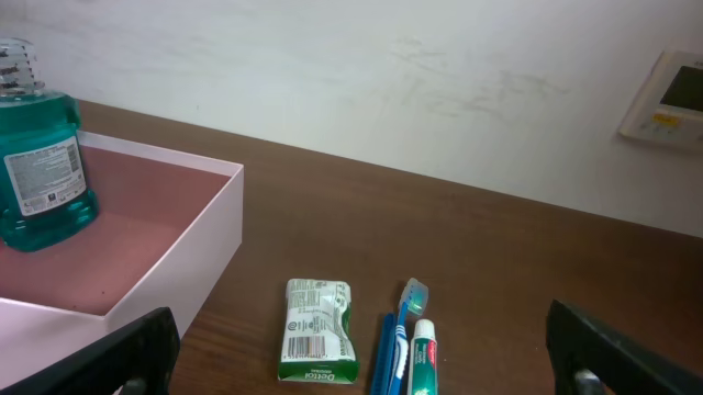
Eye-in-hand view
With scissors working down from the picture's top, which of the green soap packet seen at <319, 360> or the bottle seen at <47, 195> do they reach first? the bottle
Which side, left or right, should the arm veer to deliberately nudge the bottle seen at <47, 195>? left
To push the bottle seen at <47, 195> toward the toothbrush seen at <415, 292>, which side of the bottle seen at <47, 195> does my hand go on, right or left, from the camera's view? left
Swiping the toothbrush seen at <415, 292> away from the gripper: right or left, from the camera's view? right
